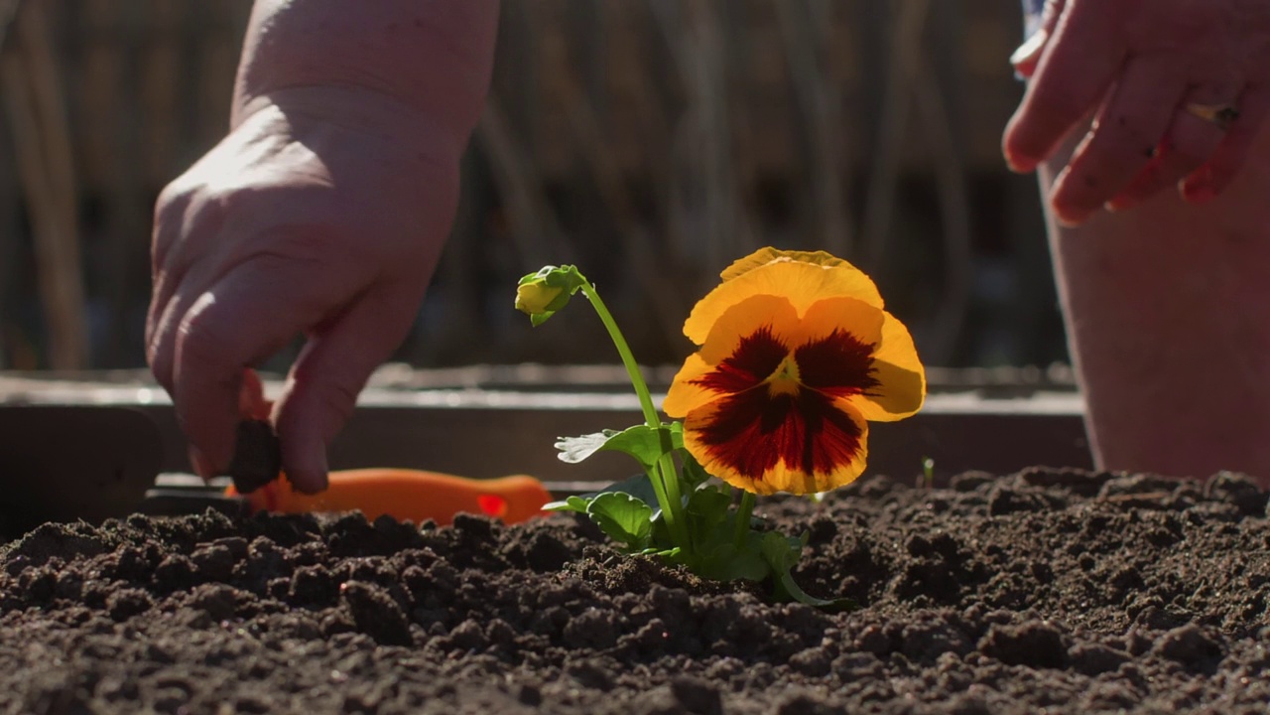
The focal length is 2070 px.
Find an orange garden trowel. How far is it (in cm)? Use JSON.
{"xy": [375, 488], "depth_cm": 80.0}
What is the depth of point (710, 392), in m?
0.610
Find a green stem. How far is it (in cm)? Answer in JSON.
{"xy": [651, 416], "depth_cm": 63.5}
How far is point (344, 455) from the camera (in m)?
0.949
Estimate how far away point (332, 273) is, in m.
0.665
